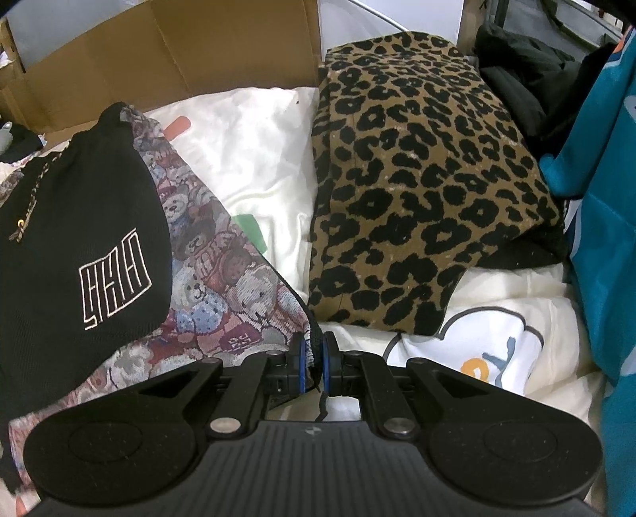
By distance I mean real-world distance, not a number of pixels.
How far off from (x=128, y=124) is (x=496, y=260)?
1.618ft

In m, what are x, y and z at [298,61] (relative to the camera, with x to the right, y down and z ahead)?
(-0.025, -0.303, 0.350)

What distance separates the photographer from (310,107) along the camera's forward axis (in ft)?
1.087

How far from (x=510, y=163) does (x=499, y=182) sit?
0.033m

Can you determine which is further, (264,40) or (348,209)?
(264,40)

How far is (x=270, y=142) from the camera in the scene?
12.10 inches

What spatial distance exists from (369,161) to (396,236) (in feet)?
0.193

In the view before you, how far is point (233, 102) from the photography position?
1.169 feet

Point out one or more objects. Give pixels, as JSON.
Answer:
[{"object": "bear-print garment", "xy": [223, 278]}]

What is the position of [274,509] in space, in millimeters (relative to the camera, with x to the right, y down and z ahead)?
(-6, 38, 35)

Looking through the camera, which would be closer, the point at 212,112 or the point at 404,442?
the point at 404,442

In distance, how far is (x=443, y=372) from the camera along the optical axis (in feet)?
0.256

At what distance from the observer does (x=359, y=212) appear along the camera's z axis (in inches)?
8.06

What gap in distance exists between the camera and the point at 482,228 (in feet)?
0.599

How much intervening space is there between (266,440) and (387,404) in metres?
0.030

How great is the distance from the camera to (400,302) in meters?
0.179

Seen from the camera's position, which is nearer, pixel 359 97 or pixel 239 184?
pixel 359 97

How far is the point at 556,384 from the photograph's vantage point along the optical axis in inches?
6.27
